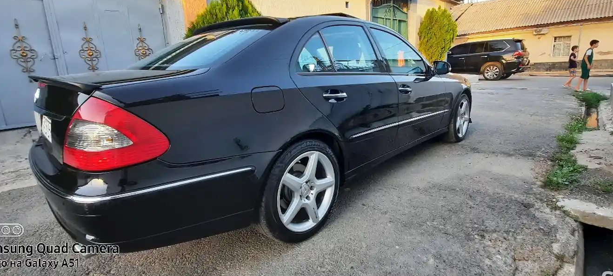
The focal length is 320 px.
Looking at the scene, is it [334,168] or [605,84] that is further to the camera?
[605,84]

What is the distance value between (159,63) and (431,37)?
39.8ft

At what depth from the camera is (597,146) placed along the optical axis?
11.4ft

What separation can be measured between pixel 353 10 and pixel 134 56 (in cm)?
648

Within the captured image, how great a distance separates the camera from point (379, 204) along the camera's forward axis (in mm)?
2537

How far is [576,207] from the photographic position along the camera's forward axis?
223 centimetres

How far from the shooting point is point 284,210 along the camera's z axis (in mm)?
2121

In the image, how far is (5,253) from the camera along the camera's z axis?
220cm

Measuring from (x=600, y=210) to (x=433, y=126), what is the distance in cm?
161

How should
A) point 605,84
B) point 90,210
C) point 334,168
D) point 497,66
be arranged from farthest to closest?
point 497,66, point 605,84, point 334,168, point 90,210

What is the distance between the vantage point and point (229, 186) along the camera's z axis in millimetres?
1686

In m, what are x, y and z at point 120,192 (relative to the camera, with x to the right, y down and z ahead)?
(-0.79, 0.23, 1.41)

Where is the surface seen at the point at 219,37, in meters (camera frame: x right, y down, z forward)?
(-0.61, -0.71, 2.26)

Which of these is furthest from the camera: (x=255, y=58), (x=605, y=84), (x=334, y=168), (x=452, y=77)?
(x=605, y=84)

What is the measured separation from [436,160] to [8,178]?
4.59 meters

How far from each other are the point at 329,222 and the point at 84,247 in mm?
1517

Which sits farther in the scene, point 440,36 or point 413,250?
point 440,36

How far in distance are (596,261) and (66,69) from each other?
6.83 m

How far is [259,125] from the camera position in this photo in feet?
5.80

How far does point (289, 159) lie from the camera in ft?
6.32

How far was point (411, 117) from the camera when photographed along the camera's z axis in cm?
304

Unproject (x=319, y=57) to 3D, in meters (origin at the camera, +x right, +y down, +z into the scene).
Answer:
(0.10, -0.59, 2.29)

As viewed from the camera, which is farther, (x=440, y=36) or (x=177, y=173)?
(x=440, y=36)
